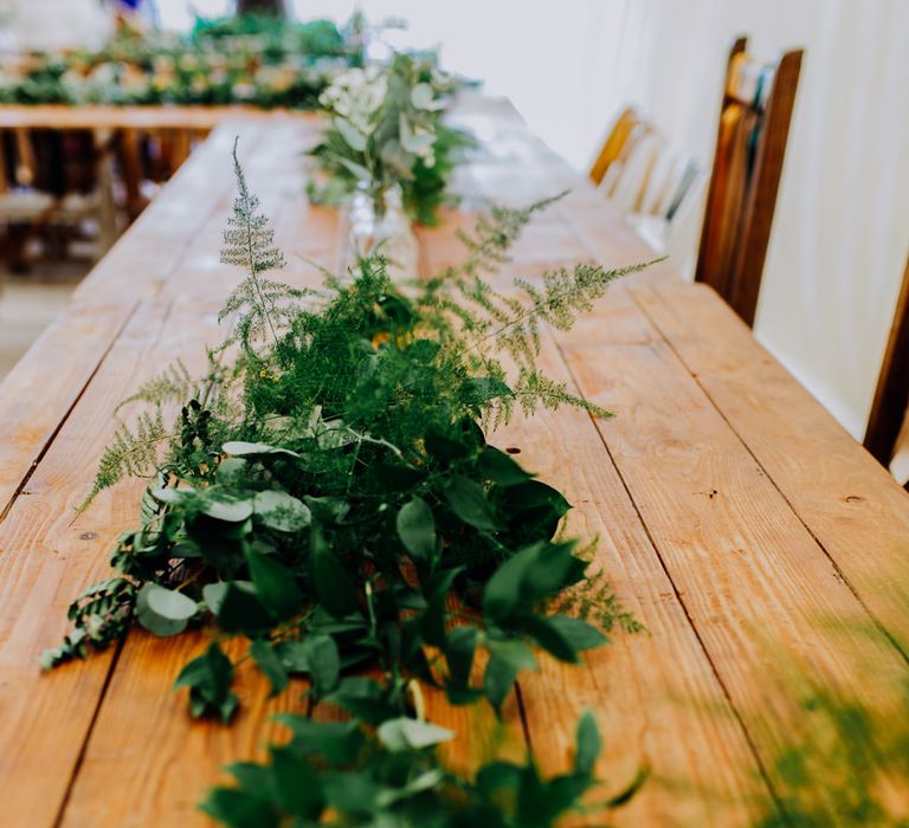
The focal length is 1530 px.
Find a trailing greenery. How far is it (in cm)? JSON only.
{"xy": [401, 781], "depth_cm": 82.5}
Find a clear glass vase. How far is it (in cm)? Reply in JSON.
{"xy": [384, 231], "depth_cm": 181.2}
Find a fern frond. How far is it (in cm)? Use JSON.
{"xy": [253, 259], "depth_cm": 115.5}
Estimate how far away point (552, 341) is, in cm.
159.9
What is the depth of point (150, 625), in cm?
99.7
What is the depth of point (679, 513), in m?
1.181
